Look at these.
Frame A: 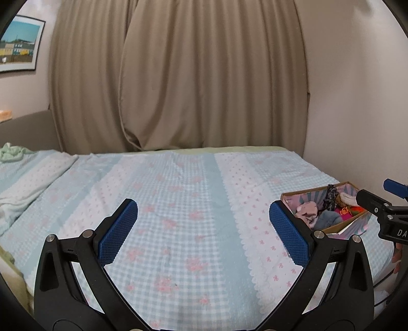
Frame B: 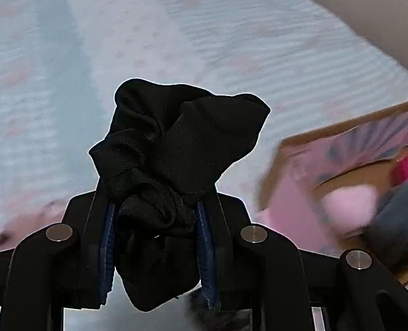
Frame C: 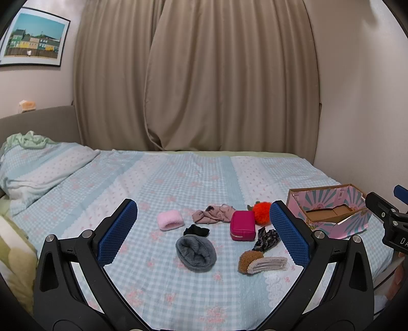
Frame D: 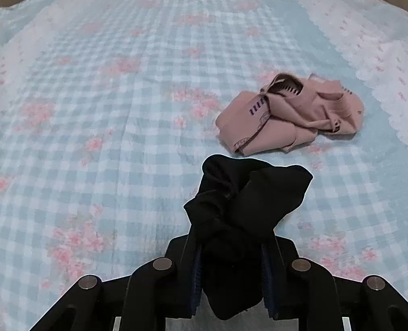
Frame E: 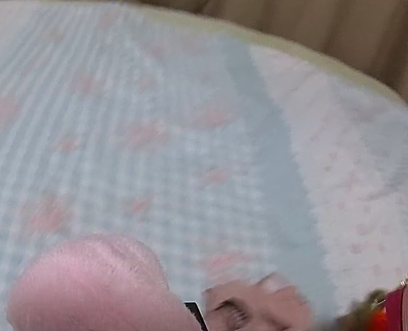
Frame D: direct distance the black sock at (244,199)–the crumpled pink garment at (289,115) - 3.8 inches
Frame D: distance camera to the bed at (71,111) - 8.0 inches
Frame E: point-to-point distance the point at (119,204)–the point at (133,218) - 0.8 inches
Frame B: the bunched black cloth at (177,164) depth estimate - 3.8 inches
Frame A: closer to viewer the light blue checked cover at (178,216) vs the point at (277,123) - the light blue checked cover at (178,216)
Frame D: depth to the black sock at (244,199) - 3.7 inches
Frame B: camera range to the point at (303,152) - 13.4 inches
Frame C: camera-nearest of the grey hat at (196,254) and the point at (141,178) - the grey hat at (196,254)
